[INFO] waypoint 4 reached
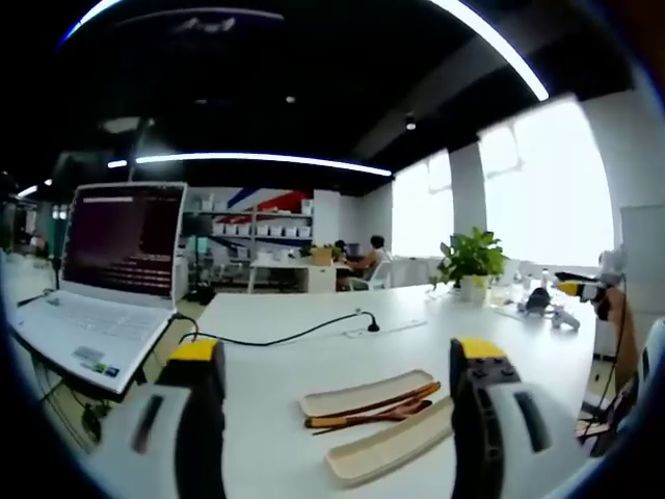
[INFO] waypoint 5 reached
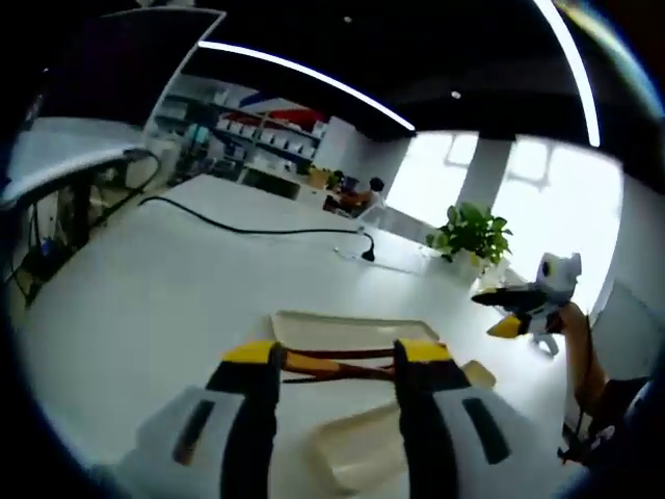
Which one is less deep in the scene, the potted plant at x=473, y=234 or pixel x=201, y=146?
the potted plant at x=473, y=234

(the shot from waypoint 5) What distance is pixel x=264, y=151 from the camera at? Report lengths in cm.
415.8 centimetres

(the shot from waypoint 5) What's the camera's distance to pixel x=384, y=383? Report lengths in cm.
17.4 centimetres

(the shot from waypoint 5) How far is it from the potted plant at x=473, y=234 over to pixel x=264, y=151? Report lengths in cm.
444.7 centimetres

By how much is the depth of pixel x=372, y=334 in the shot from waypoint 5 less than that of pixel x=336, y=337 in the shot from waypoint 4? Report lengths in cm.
31.1 centimetres

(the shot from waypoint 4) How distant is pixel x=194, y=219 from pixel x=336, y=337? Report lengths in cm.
361.2 centimetres

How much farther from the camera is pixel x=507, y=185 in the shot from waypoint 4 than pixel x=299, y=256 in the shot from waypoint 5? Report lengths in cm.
155.9 centimetres

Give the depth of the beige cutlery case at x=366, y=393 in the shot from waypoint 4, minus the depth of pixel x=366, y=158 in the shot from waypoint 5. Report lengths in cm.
-474.6 centimetres

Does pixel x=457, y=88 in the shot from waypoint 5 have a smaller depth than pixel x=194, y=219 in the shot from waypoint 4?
yes

